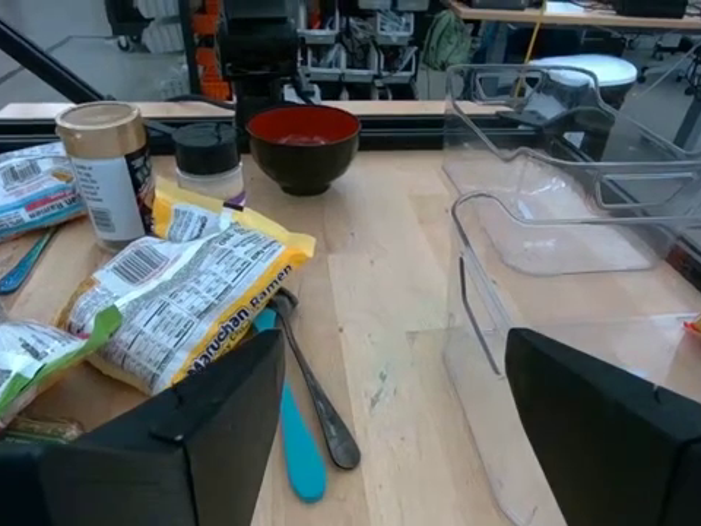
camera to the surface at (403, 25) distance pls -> about 196.8cm
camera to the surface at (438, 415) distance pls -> about 28.2cm
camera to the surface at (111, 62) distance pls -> about 327.0cm
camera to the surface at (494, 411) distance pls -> about 28.6cm
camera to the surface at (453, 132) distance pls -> about 50.7cm
